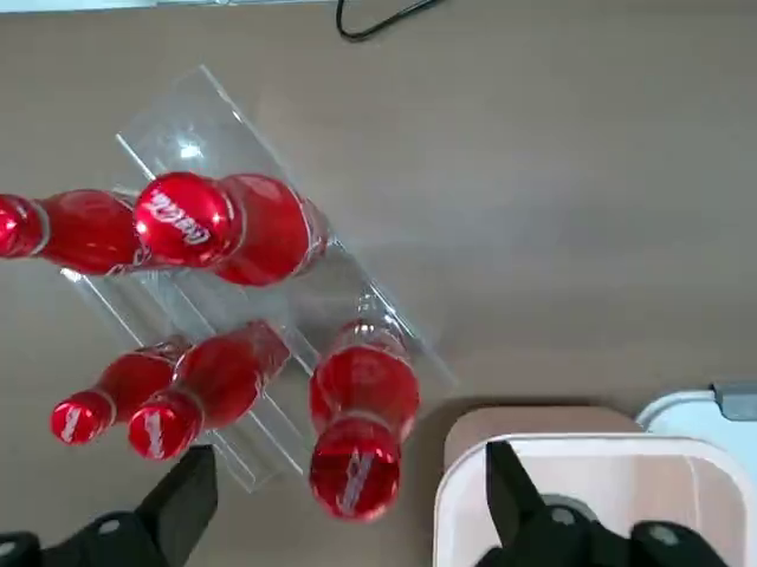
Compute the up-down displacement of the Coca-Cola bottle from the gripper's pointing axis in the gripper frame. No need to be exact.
up by 1 cm
